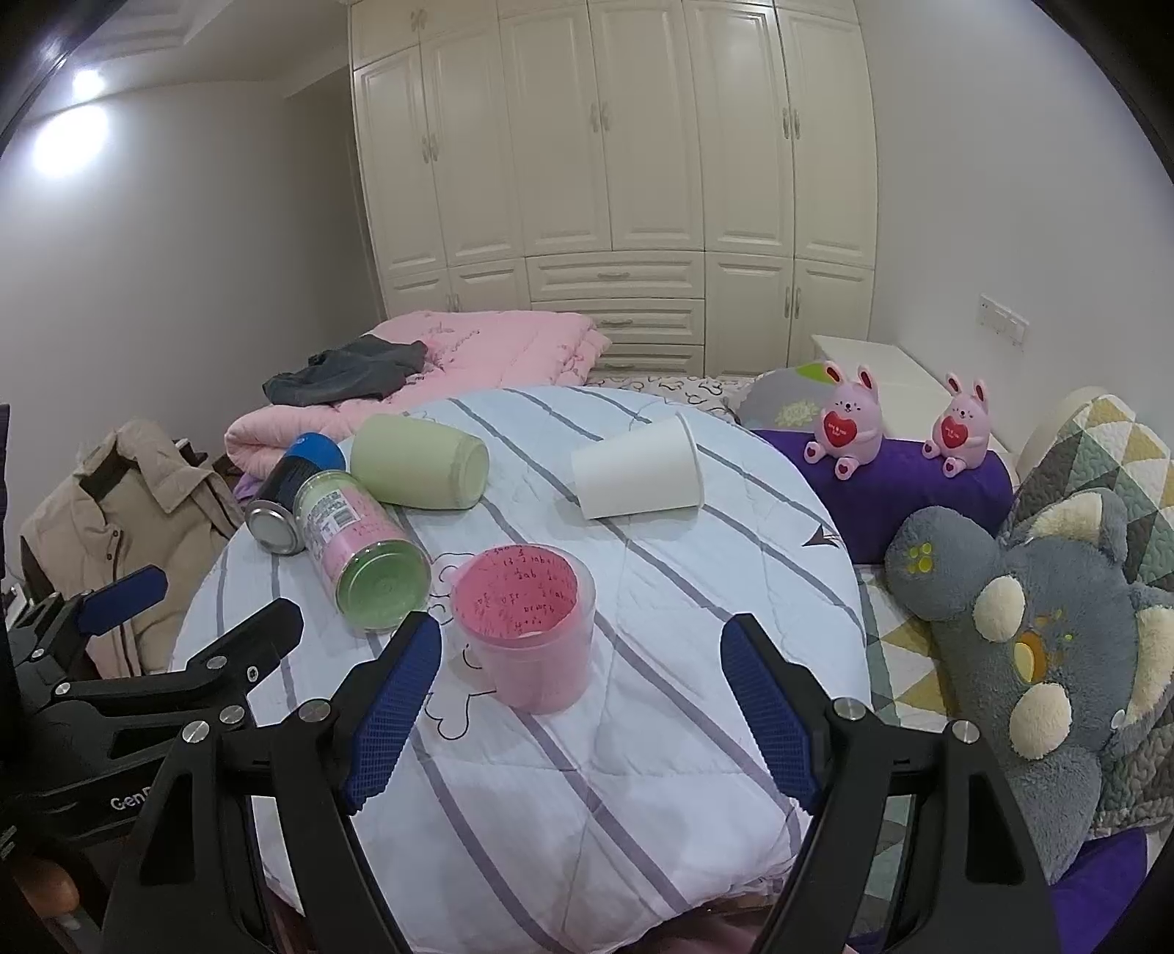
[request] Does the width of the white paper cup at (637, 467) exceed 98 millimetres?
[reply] No
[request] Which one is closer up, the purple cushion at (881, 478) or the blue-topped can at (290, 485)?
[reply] The blue-topped can
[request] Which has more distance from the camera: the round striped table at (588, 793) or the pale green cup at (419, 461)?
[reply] The pale green cup
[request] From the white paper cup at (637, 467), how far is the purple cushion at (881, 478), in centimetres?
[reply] 51.6 centimetres
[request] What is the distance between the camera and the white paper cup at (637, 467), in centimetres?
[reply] 30.9 centimetres
